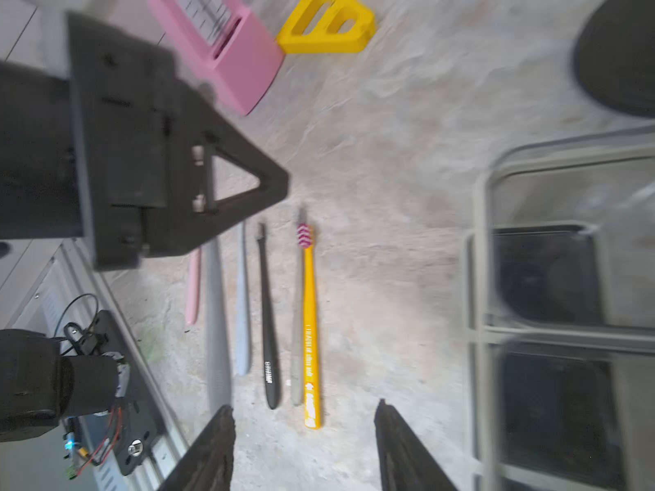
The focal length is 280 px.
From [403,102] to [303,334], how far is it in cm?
24.8

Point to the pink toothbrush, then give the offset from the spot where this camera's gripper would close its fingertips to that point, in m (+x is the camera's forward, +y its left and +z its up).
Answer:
(194,289), offset (0.239, 0.161, 0.003)

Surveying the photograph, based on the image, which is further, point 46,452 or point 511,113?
point 46,452

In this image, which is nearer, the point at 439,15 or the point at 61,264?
the point at 439,15

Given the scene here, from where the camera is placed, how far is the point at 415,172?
0.278 meters

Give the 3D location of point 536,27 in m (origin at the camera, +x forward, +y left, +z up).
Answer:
(0.274, -0.185, 0.182)

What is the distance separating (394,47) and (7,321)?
797 mm

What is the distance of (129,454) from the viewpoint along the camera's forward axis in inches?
11.09

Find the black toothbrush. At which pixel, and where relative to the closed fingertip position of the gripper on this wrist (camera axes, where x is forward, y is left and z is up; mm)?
(267,323), offset (187, 56, -20)

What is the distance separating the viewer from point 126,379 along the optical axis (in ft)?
1.022

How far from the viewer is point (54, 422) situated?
0.242 metres

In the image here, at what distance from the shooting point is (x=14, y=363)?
0.224m

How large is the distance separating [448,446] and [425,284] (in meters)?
0.112

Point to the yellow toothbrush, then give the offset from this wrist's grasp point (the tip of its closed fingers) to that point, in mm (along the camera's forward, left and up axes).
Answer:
(310, 323), offset (170, 10, -15)

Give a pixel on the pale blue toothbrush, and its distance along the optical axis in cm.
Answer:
(242, 306), 30.2 cm

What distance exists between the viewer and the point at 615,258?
0.665ft

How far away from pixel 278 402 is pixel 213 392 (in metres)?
0.082

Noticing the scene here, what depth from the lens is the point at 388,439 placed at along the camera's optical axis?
7.8 centimetres

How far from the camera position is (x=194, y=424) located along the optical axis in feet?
0.919

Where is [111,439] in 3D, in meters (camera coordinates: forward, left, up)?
(0.292, 0.254, -0.212)

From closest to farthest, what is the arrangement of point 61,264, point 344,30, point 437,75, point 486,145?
point 486,145 → point 437,75 → point 344,30 → point 61,264
